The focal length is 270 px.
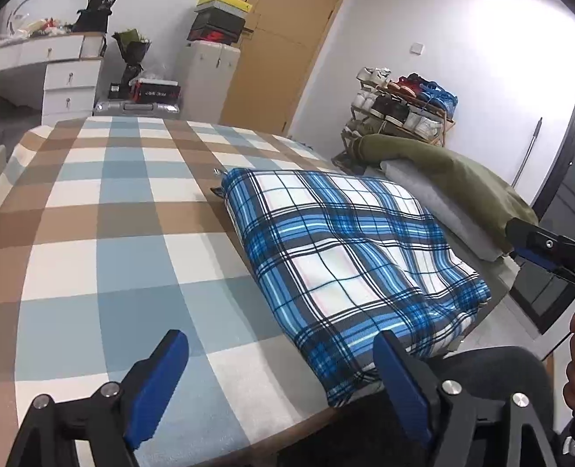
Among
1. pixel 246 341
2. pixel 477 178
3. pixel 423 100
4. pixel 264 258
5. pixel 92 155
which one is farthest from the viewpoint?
pixel 423 100

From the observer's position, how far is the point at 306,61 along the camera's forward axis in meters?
2.071

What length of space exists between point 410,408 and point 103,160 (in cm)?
33.5

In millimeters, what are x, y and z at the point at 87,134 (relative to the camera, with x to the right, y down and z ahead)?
(-283, -152, 293)

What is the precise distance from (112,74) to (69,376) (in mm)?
1850

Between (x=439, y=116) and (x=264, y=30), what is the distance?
1448 mm

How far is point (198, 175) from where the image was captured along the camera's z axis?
0.291 meters

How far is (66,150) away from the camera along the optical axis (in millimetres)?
240

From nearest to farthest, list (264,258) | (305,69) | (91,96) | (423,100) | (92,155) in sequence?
(264,258) → (92,155) → (91,96) → (423,100) → (305,69)

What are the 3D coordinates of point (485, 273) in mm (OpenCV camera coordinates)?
(337, 57, 368)

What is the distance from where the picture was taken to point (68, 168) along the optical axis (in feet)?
0.698

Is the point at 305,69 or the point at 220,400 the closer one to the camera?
the point at 220,400

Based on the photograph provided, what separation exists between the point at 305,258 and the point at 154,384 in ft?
0.435

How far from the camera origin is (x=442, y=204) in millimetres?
434

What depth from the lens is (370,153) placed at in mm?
542

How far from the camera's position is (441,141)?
1247 mm

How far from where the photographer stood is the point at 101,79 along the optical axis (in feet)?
3.640

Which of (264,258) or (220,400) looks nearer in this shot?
(220,400)

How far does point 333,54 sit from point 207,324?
264.7 centimetres

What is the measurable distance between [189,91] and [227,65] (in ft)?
0.883

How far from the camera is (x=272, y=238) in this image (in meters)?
0.194

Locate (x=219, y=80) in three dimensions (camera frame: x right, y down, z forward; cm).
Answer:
(-37.5, -89.1, 135.8)

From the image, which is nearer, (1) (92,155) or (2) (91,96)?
(1) (92,155)
